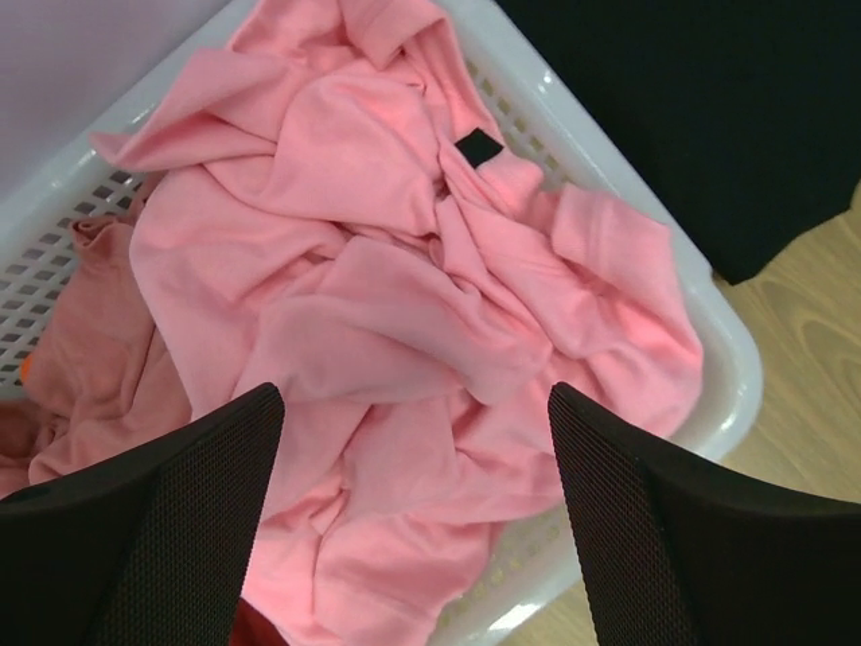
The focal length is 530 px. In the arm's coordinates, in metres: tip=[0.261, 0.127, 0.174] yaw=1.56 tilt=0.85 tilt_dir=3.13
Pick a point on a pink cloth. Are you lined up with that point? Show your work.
Pink cloth: at (324, 252)
Where the gripper would land if it went straight down: (417, 370)
Error right in the image ≈ -0.035 m
Error up in the image ≈ 0.044 m
Image right, in the arm's axes = (cos(yaw), sin(yaw)) = (cos(1.56), sin(1.56)) = (0.011, 1.000)
Image up, in the arm's axes = (-sin(yaw), cos(yaw)) = (-1.000, 0.011)
Move = error right × image right + error up × image up = -0.035 × (0.011, 1.000) + 0.044 × (-1.000, 0.011) = (-0.044, -0.035) m
Target = tip + move = (0.261, 0.127) + (-0.044, -0.035) = (0.217, 0.092) m
Distance to move = √((-0.044)² + (-0.035)²) = 0.056 m
Lined up (within 0.02 m)? 0.056 ≥ 0.02, so no
